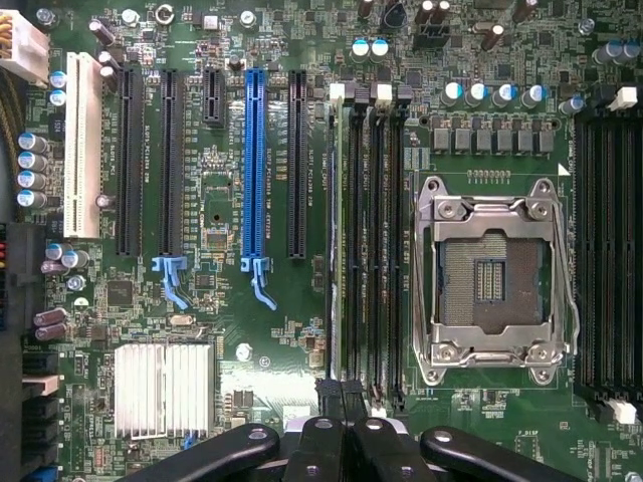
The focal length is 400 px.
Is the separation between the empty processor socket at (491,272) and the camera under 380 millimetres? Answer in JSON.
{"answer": true}
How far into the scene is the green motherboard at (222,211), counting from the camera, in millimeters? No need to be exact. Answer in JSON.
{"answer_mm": 195}
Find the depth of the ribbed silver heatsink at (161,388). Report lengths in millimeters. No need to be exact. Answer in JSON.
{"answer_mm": 185}
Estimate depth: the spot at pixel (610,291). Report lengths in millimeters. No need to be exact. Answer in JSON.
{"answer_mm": 196}
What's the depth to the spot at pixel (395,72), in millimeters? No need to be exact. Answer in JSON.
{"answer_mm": 197}
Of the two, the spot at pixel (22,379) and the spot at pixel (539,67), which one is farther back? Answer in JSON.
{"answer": "spot at pixel (539,67)"}
